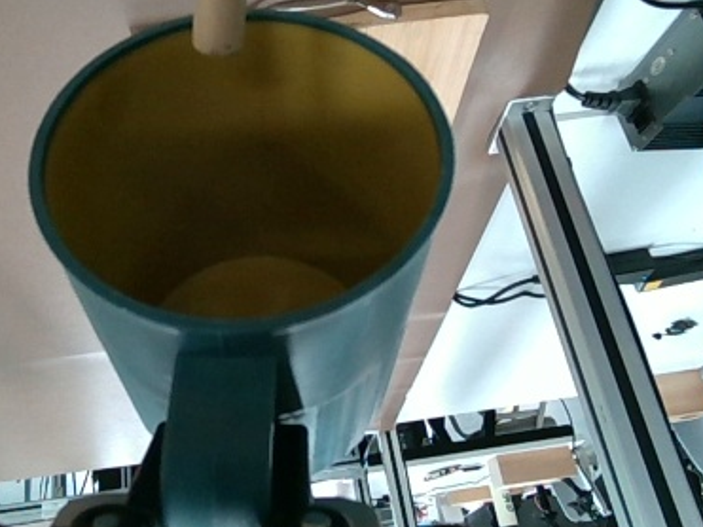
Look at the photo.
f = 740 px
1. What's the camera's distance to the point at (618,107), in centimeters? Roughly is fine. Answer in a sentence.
The point at (618,107) is at a depth of 63 cm.
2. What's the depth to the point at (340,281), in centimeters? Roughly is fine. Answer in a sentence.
The distance from the camera to the point at (340,281) is 22 cm.
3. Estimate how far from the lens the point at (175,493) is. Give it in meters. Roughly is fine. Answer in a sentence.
The estimated depth of the point at (175,493) from the camera is 0.12 m.
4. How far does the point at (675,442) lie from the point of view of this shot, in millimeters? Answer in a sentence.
In camera coordinates, the point at (675,442) has a depth of 516 mm.
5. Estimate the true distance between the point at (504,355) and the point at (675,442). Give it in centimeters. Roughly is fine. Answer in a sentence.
The vector from the point at (504,355) to the point at (675,442) has a length of 85 cm.
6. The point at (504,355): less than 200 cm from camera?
yes
